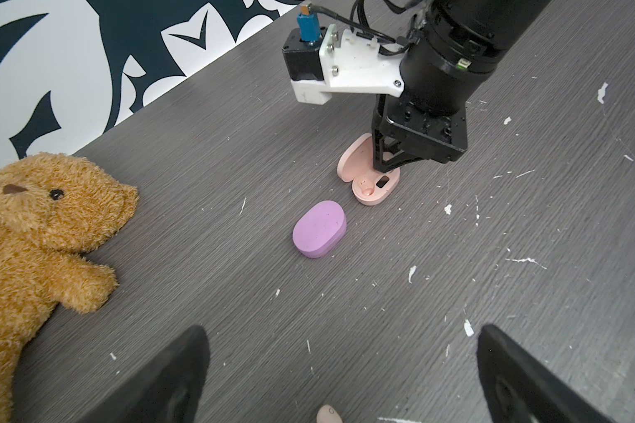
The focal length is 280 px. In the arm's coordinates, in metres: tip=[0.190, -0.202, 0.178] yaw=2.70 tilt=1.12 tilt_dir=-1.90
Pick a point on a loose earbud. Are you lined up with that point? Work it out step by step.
Loose earbud: at (330, 418)
Going straight down, the gripper lands at: (380, 380)
Gap right in the image ≈ -0.040 m
Gap up in the image ≈ -0.023 m
Image right, in the arm's axes = (cos(yaw), sin(yaw)) = (cos(2.70), sin(2.70)) = (-0.904, 0.427)
Image up, in the arm's axes = (-sin(yaw), cos(yaw)) = (-0.427, -0.904)
Move = gap right × image right + gap up × image up = -0.040 × (-0.904, 0.427) + (-0.023) × (-0.427, -0.904) = (0.046, 0.004) m
Target = tip + move = (0.190, -0.202) + (0.046, 0.004) = (0.236, -0.198) m
Length of the move = √(0.046² + 0.004²) = 0.046 m
Lined up (within 0.02 m)? 0.046 ≥ 0.02, so no
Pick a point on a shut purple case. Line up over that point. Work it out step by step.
Shut purple case: at (319, 229)
Going straight down, the gripper lands at: (380, 380)
Gap right in the image ≈ -0.047 m
Gap up in the image ≈ 0.118 m
Image right, in the arm's axes = (cos(yaw), sin(yaw)) = (cos(2.70), sin(2.70)) = (-0.904, 0.427)
Image up, in the arm's axes = (-sin(yaw), cos(yaw)) = (-0.427, -0.904)
Move = gap right × image right + gap up × image up = -0.047 × (-0.904, 0.427) + 0.118 × (-0.427, -0.904) = (-0.008, -0.127) m
Target = tip + move = (0.190, -0.202) + (-0.008, -0.127) = (0.182, -0.329) m
Length of the move = √((-0.008)² + (-0.127)²) = 0.127 m
Lined up before the move (within 0.02 m)? 0.127 ≥ 0.02, so no
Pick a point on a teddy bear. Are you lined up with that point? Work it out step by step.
Teddy bear: at (17, 240)
Going straight down, the gripper lands at: (380, 380)
Gap right in the image ≈ -0.369 m
Gap up in the image ≈ 0.119 m
Image right, in the arm's axes = (cos(yaw), sin(yaw)) = (cos(2.70), sin(2.70)) = (-0.904, 0.427)
Image up, in the arm's axes = (-sin(yaw), cos(yaw)) = (-0.427, -0.904)
Move = gap right × image right + gap up × image up = -0.369 × (-0.904, 0.427) + 0.119 × (-0.427, -0.904) = (0.283, -0.265) m
Target = tip + move = (0.190, -0.202) + (0.283, -0.265) = (0.473, -0.467) m
Length of the move = √(0.283² + (-0.265)²) = 0.388 m
Lined up (within 0.02 m)? 0.388 ≥ 0.02, so no
